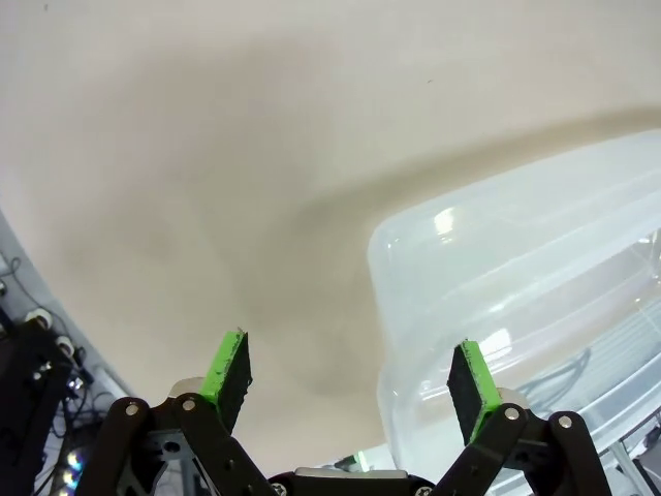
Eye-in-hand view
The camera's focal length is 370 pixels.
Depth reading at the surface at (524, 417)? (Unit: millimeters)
approximately 88 mm
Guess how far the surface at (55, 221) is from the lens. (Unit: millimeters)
approximately 156 mm
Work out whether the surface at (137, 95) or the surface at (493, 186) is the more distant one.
the surface at (493, 186)
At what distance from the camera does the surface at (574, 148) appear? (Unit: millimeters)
approximately 187 mm
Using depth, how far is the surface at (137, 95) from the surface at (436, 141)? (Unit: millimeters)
approximately 141 mm
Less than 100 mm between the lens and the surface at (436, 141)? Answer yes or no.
no
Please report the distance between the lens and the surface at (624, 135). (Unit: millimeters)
approximately 188 mm
